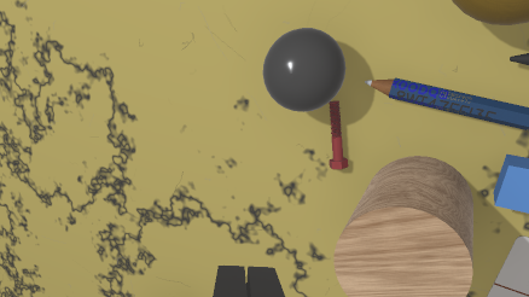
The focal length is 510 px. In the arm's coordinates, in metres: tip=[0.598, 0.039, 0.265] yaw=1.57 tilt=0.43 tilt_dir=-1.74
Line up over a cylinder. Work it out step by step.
Cylinder: pixel (410, 243)
Where the gripper would land: (362, 133)
Offset right in the picture ≈ 0.037 m
Offset up in the picture ≈ -0.024 m
Picture right, in the arm's axes = (cos(yaw), sin(yaw)) = (cos(1.57), sin(1.57)) = (0.001, 1.000)
Picture up, in the arm's axes = (-sin(yaw), cos(yaw)) = (-1.000, 0.001)
Move = offset right × picture right + offset up × picture up = 0.037 × (0.001, 1.000) + (-0.024) × (-1.000, 0.001) = (0.024, 0.037) m
Goal = tip + move = (0.598, 0.039) + (0.024, 0.037) = (0.622, 0.076) m
Distance to move = √(0.024² + 0.037²) = 0.044 m
Lined up to begin with (within 0.02 m)? 0.044 ≥ 0.02, so no
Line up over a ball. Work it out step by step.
Ball: pixel (304, 69)
Where the gripper would land: (362, 133)
Offset right in the picture ≈ -0.026 m
Offset up in the picture ≈ 0.038 m
Picture right, in the arm's axes = (cos(yaw), sin(yaw)) = (cos(1.57), sin(1.57)) = (0.001, 1.000)
Picture up, in the arm's axes = (-sin(yaw), cos(yaw)) = (-1.000, 0.001)
Move = offset right × picture right + offset up × picture up = -0.026 × (0.001, 1.000) + 0.038 × (-1.000, 0.001) = (-0.038, -0.026) m
Goal = tip + move = (0.598, 0.039) + (-0.038, -0.026) = (0.560, 0.013) m
Distance to move = √((-0.038)² + (-0.026)²) = 0.046 m
Lined up to begin with (within 0.02 m)? 0.046 ≥ 0.02, so no
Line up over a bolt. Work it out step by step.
Bolt: pixel (336, 138)
Where the gripper would land: (362, 133)
Offset right in the picture ≈ -0.013 m
Offset up in the picture ≈ -0.003 m
Picture right, in the arm's axes = (cos(yaw), sin(yaw)) = (cos(1.57), sin(1.57)) = (0.001, 1.000)
Picture up, in the arm's axes = (-sin(yaw), cos(yaw)) = (-1.000, 0.001)
Move = offset right × picture right + offset up × picture up = -0.013 × (0.001, 1.000) + (-0.003) × (-1.000, 0.001) = (0.003, -0.013) m
Goal = tip + move = (0.598, 0.039) + (0.003, -0.013) = (0.601, 0.026) m
Distance to move = √(0.003² + (-0.013)²) = 0.013 m
Lined up to begin with (within 0.02 m)? 0.013 < 0.02, so yes
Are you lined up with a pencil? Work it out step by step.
Pencil: pixel (466, 104)
Where the gripper would land: (362, 133)
Offset right in the picture ≈ 0.048 m
Offset up in the picture ≈ 0.023 m
Picture right, in the arm's axes = (cos(yaw), sin(yaw)) = (cos(1.57), sin(1.57)) = (0.001, 1.000)
Picture up, in the arm's axes = (-sin(yaw), cos(yaw)) = (-1.000, 0.001)
Move = offset right × picture right + offset up × picture up = 0.048 × (0.001, 1.000) + 0.023 × (-1.000, 0.001) = (-0.023, 0.048) m
Goal = tip + move = (0.598, 0.039) + (-0.023, 0.048) = (0.575, 0.087) m
Distance to move = √((-0.023)² + 0.048²) = 0.053 m
Lined up (within 0.02 m)? 0.053 ≥ 0.02, so no
